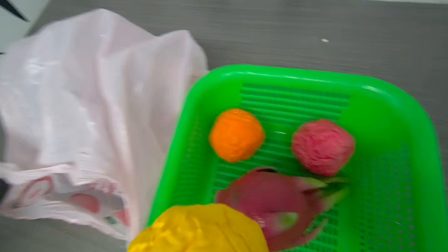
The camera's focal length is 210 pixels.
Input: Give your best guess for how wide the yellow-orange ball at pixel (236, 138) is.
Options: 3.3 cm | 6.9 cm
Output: 6.9 cm
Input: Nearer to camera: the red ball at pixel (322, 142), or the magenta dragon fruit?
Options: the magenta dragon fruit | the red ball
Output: the magenta dragon fruit
